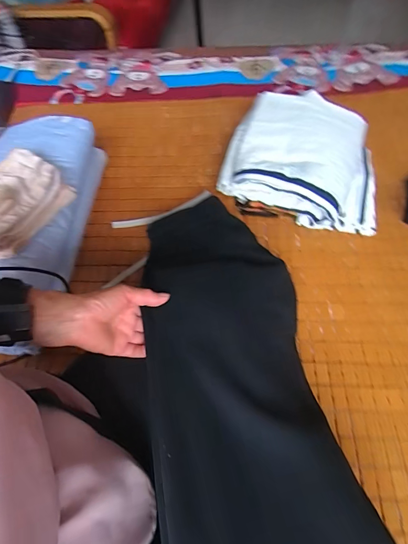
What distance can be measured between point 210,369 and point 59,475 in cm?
17.3

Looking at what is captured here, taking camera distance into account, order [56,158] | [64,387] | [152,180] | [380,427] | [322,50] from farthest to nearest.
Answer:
[322,50], [152,180], [56,158], [380,427], [64,387]

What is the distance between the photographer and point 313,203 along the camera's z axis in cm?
58.9

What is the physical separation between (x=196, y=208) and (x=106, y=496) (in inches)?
18.66

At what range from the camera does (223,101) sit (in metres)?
0.878

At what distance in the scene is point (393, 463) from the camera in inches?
17.30

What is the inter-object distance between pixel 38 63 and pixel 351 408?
4.041 ft

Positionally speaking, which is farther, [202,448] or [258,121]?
[258,121]

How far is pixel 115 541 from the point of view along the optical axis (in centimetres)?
27.0

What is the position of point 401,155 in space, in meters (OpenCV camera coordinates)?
(0.444, -0.261, 0.737)

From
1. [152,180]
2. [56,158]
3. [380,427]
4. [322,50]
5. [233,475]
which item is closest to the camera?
[233,475]

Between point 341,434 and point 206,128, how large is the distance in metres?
0.735

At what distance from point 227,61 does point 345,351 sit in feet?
2.951

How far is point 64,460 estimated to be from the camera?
0.258 metres

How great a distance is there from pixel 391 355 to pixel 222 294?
29.8cm

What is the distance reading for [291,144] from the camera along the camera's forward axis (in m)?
0.627

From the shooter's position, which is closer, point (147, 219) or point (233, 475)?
point (233, 475)

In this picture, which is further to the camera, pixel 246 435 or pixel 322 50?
pixel 322 50

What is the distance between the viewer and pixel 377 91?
2.760 ft

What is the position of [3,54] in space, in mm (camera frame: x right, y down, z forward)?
(-643, -697, 1051)

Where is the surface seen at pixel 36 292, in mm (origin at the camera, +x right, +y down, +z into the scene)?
(-173, 21, 339)

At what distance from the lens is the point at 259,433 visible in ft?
1.095

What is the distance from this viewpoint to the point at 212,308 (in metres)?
0.428
